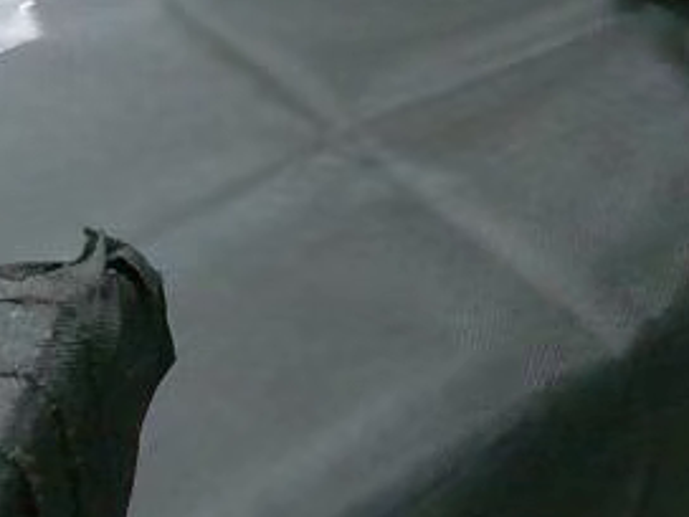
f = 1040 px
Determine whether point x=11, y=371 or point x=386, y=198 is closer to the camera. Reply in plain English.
Should be point x=11, y=371.
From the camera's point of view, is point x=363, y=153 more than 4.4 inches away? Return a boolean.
True
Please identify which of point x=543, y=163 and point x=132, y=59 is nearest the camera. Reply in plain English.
Point x=543, y=163, I think.
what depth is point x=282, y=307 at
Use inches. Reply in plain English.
About 6.7 inches from the camera.
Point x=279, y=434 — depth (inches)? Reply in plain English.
Point x=279, y=434 sits about 6.0 inches away.
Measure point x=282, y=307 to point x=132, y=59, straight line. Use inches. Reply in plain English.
Around 3.2 inches, point to point.
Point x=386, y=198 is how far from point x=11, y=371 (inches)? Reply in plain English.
The distance is about 4.6 inches.
